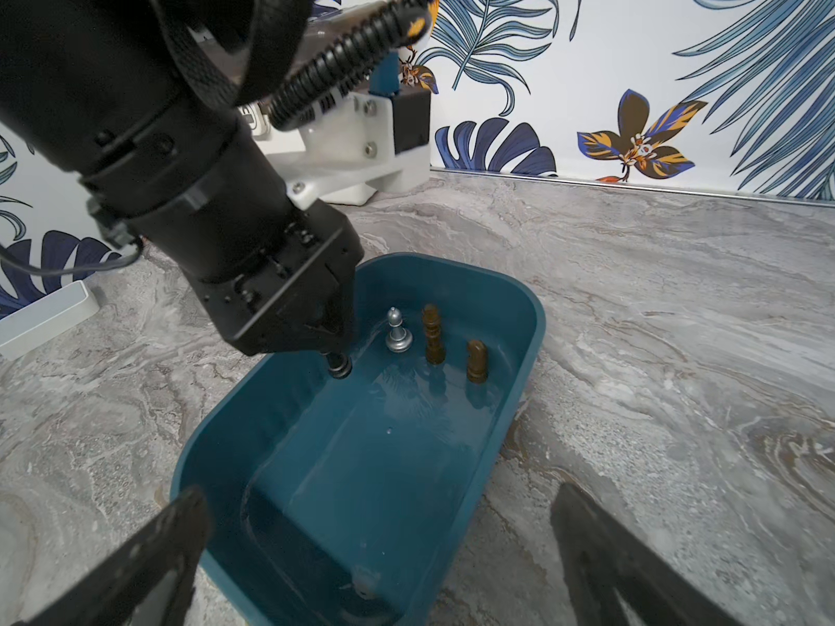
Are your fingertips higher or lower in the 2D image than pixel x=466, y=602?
Higher.
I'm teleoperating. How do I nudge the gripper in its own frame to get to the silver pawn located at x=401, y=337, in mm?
13 mm to the right; 77 mm down; 208 mm forward.
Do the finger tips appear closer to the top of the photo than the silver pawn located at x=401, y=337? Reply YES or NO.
NO.
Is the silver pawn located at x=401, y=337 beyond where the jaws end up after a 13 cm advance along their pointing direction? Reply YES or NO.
YES.
